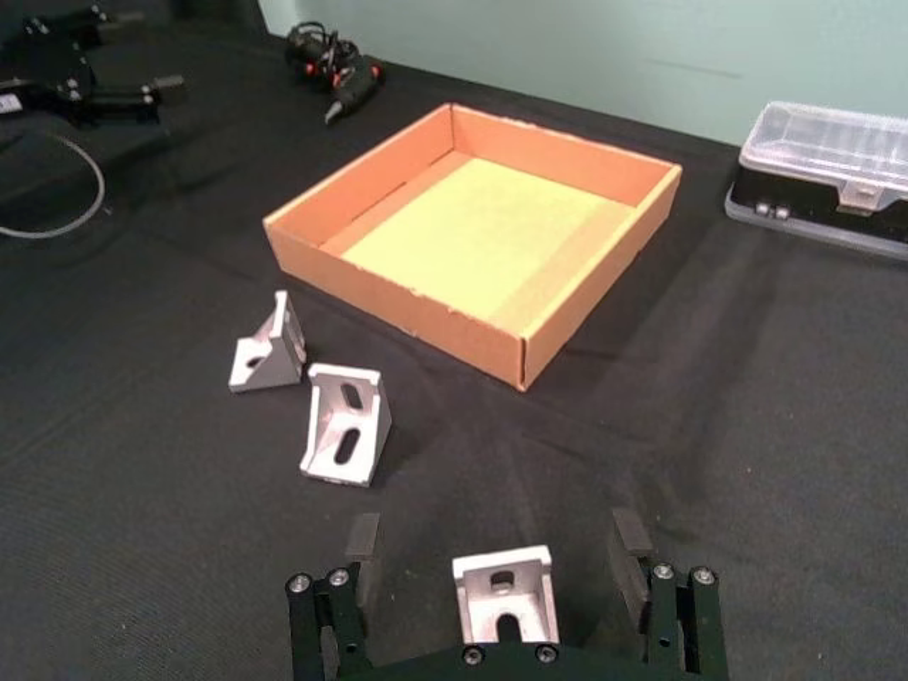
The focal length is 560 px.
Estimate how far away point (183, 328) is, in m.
0.356
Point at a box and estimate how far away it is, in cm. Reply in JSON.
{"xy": [426, 318], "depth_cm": 31.4}
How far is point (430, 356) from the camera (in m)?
0.325
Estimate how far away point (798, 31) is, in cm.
61.9
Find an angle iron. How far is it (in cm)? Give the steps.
Pixel: (504, 595)
Edges: (458, 602), (552, 593)
Size in the image = √((552 − 458)² + (602 − 593)²) = 94 px
Actual size ≈ 3.4 cm
Depth = focal length × actual size / size in the image = 560 × 3.4 / 94 = 20.3 cm
